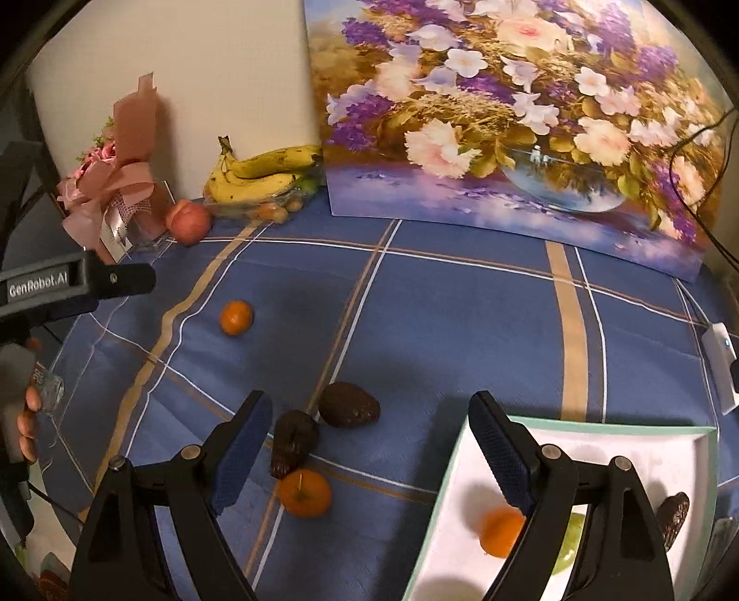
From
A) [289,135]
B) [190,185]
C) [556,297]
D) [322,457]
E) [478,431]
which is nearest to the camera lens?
[478,431]

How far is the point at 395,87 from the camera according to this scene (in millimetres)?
239

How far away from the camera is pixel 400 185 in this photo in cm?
32.0

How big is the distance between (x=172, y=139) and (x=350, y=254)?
53.0 centimetres

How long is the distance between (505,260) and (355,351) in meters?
0.188

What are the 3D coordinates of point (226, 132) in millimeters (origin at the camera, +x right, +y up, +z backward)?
(-264, 344, -397)

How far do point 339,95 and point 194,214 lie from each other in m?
0.301

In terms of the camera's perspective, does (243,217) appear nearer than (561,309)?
No

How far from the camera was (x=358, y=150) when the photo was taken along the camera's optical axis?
30.6 centimetres

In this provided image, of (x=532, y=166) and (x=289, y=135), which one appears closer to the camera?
(x=532, y=166)

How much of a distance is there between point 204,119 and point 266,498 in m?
0.606

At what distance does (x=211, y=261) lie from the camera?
1.196ft

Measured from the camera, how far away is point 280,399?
0.225m

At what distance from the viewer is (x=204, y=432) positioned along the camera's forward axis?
8.30 inches

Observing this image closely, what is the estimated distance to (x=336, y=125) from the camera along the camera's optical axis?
292 millimetres

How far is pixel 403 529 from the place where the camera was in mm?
151

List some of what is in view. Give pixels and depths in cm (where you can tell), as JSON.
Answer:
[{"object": "white tray", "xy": [647, 444]}, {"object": "dark fruit", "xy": [293, 442], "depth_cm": 17.8}]

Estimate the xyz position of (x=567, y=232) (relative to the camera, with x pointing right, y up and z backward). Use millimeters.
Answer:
(245, 103, -274)
